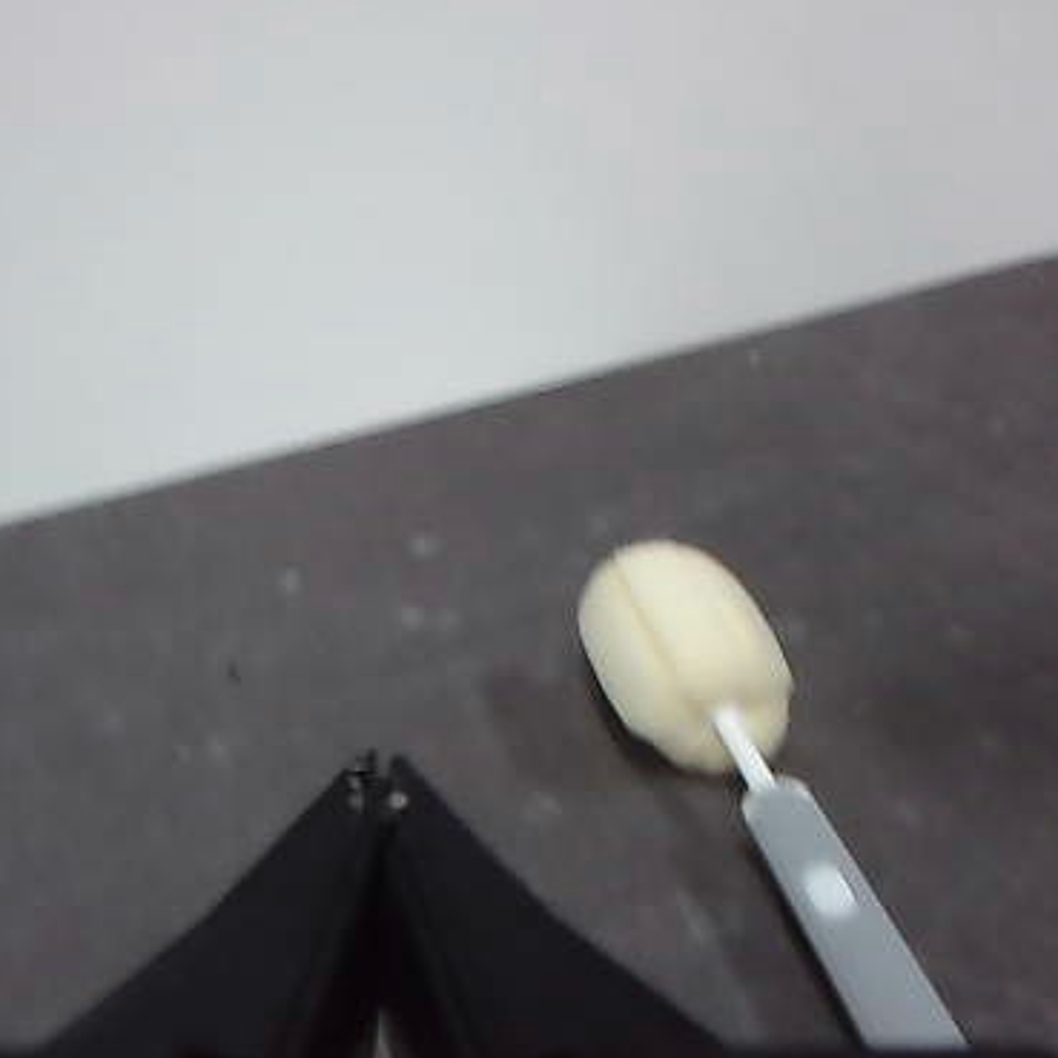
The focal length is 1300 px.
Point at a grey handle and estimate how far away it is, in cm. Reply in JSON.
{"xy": [887, 996], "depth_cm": 27.6}
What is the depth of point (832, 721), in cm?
40.3
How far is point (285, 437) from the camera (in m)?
0.777
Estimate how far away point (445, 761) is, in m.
0.429
